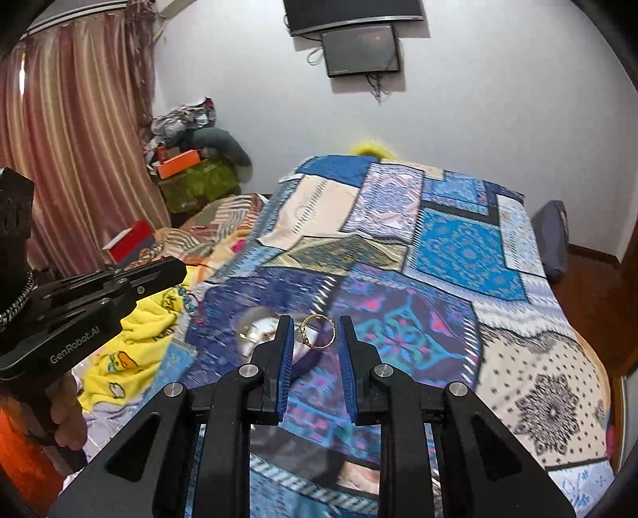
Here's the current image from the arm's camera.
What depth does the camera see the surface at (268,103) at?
Close to 1323 mm.

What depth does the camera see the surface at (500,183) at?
Close to 1051 mm.

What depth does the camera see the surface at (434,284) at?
Close to 358 mm.

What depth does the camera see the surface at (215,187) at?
Close to 1563 mm.

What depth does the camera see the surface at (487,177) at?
Close to 1075 mm.

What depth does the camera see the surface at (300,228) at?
Close to 591 mm.

